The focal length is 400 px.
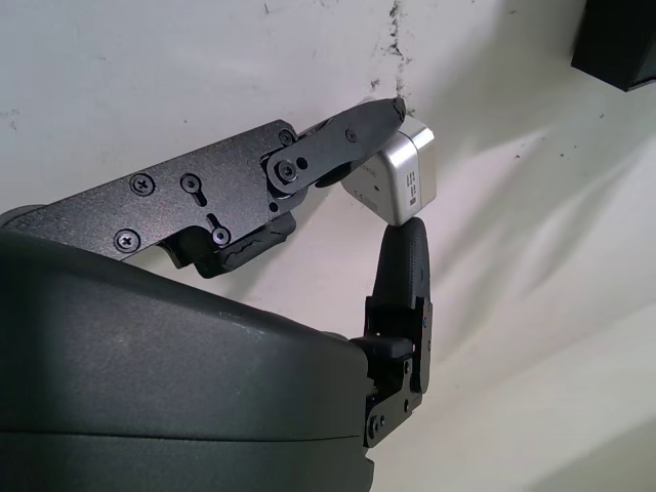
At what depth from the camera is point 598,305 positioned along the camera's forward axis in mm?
548

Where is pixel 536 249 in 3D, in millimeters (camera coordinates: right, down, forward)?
(183, 2, 366)

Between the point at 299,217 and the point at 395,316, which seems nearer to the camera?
the point at 395,316

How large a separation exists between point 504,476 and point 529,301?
571mm

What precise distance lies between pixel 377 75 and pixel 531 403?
82.8cm

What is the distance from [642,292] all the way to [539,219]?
384 millimetres

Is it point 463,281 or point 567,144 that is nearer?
point 567,144

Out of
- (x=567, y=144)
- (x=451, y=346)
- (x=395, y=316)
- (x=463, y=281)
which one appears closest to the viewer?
(x=395, y=316)

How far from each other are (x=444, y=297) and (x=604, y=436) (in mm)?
760

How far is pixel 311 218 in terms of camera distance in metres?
0.23

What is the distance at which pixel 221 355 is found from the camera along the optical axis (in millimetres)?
63

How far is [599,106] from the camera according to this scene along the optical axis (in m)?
0.26

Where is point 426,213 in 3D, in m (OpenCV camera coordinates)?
(0.060, -0.022, 0.267)

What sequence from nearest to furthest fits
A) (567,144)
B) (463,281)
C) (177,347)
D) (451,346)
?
(177,347) → (567,144) → (463,281) → (451,346)

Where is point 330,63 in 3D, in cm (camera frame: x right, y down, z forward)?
(-0.3, -7.8, 17.1)

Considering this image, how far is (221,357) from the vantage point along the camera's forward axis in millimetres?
63

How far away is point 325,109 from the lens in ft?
0.60

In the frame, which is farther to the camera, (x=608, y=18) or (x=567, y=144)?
(x=567, y=144)

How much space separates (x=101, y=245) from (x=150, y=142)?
110mm

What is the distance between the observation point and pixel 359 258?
27.2 cm

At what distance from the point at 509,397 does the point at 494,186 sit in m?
0.57

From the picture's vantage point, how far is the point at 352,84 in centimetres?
18.1

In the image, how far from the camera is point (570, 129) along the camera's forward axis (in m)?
0.26
